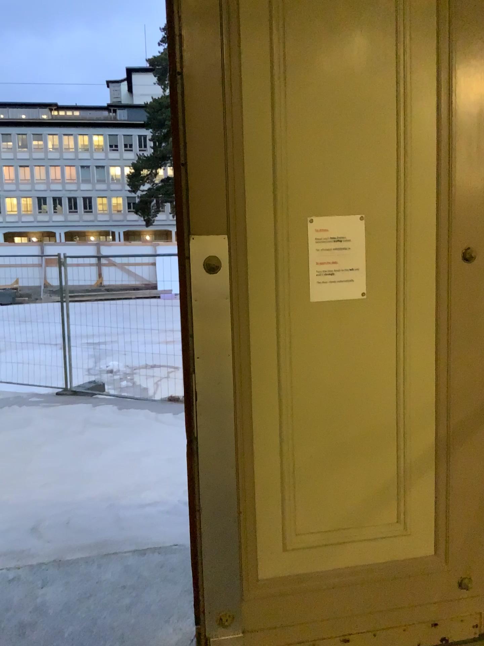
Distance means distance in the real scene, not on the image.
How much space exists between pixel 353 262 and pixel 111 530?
83.5 inches

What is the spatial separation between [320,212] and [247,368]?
1.97 ft

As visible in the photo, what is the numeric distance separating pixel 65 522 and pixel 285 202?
240cm

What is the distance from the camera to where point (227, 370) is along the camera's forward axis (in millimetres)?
1846

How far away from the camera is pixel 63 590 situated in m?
2.44

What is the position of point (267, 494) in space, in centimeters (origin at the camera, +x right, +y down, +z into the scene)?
(9, 64, 192)

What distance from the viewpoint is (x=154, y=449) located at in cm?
447

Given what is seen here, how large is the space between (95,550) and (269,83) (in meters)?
2.40

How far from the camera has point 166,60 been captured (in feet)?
5.96

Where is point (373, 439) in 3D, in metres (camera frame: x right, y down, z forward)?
(0.49, 0.46, 1.99)

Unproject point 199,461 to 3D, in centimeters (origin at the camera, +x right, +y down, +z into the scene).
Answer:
(-14, 50, 185)

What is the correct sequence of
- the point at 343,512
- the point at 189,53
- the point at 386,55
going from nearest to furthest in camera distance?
1. the point at 189,53
2. the point at 386,55
3. the point at 343,512

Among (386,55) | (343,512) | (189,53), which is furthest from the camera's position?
(343,512)

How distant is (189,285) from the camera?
1839mm

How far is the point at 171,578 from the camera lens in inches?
98.5

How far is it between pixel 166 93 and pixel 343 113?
613 millimetres

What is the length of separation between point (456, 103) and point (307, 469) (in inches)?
55.5

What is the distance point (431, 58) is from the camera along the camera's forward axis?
187 cm

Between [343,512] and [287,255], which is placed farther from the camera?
[343,512]

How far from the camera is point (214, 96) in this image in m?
1.75

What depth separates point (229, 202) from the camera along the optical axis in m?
1.80

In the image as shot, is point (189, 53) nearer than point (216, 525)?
Yes
